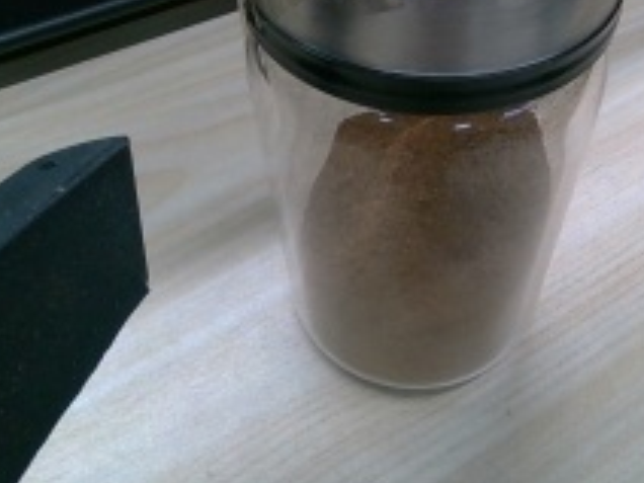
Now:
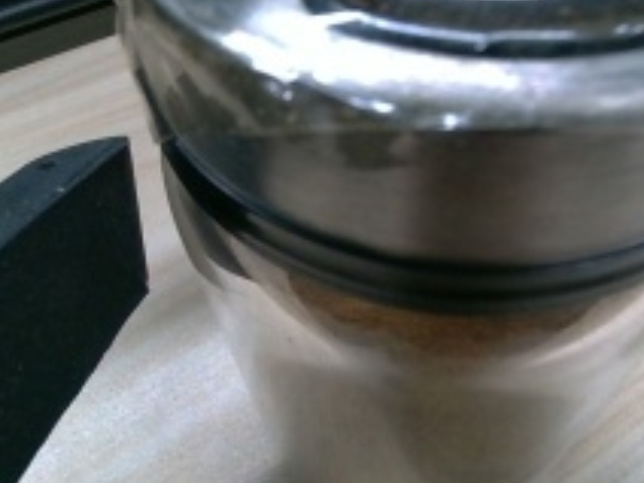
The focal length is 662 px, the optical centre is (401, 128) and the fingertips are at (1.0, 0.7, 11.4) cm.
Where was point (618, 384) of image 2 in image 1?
[572, 288]
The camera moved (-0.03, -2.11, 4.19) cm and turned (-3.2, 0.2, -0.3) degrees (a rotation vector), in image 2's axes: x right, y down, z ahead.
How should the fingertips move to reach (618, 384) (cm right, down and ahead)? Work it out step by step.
Match in image 1: (572, 288)
Lens distortion: small
Without the rotation = (572, 288) rotated by (3.2, -0.2, 0.3) degrees = (567, 250)
Parallax in y = 250 - 384 = -134 px
Pixels from centre = 250 - 128 = 122 px
Depth = (focal length · move down - pixels from centre · move ahead) / parallax = (662 · (-2.11) - 122 · 4.19) / (-134) = (-1396.82 - 511.18) / (-134) = -1908 / (-134) = 14.2 cm
Right of the camera = (x - centre x) · depth / focal length = (618 - 401) · 14.2 / 662 = 4.7 cm
Down from the camera = (y - centre y) · depth / focal length = (384 - 128) · 14.2 / 662 = 5.5 cm
From the fingertips = (right, down, depth) - fingertips = (4.7, 5.5, 14.2) - (1.0, 0.7, 11.4) = (3.7, 4.8, 2.8) cm
Is that point where the fingertips would close? no
